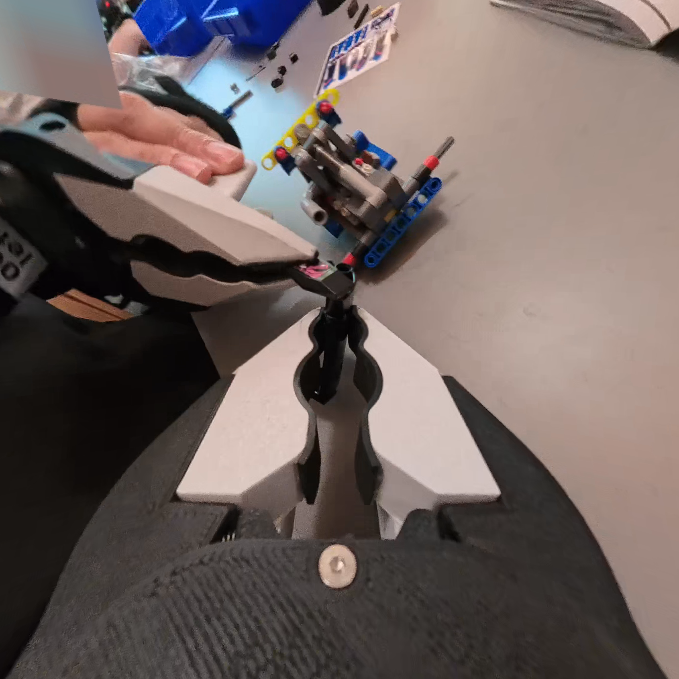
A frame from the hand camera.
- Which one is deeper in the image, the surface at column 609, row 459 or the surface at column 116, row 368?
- The surface at column 116, row 368.
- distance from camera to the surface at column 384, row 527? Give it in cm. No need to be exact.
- 13 centimeters.
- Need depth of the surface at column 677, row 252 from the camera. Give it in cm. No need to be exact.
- 12 centimeters.
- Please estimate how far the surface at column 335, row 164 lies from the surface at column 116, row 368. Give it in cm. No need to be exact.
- 20 centimeters.
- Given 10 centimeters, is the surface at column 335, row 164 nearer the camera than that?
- No.
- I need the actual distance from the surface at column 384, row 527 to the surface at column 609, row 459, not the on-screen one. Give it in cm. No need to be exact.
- 8 centimeters.
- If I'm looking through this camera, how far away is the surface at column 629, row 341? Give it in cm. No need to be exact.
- 11 centimeters.
